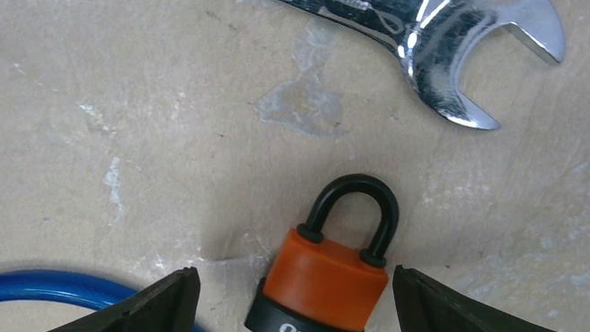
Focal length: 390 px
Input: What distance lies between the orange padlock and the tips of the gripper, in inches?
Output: about 0.5 in
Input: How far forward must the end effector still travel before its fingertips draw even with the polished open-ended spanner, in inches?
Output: about 1.6 in
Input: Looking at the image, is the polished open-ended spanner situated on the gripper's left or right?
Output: right
